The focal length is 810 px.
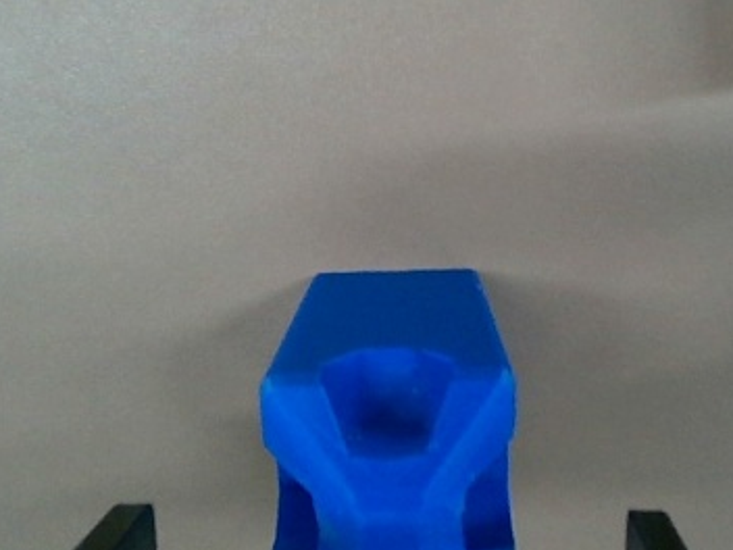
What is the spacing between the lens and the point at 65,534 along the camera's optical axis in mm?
242

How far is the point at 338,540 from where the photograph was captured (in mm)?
137

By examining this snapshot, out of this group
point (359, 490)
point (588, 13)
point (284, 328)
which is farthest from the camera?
point (284, 328)

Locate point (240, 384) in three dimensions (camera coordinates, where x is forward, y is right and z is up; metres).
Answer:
(0.229, -0.034, -0.030)

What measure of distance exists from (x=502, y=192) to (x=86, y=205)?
110 mm

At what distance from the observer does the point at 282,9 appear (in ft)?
0.67

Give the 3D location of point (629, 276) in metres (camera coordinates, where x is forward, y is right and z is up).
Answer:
(0.216, 0.073, 0.000)

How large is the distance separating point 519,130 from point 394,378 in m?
0.09

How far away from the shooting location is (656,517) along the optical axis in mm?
133

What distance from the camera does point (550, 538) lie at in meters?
0.24

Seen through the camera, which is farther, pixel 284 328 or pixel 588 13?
pixel 284 328

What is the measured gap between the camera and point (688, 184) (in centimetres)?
20.9

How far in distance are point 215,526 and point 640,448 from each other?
12.4 centimetres

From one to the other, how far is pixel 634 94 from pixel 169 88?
4.77 inches

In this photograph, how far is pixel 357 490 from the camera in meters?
0.13

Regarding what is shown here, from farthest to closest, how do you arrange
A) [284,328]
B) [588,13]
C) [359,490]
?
[284,328] → [588,13] → [359,490]

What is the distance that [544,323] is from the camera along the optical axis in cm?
22.0

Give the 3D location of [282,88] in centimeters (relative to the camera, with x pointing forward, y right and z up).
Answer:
(20.9, -2.1, 4.8)

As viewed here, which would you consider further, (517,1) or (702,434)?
(702,434)

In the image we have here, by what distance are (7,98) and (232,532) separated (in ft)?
0.44

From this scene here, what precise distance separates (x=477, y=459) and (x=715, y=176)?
0.393ft

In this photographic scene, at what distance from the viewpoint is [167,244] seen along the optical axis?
0.22m

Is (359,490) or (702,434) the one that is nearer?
(359,490)
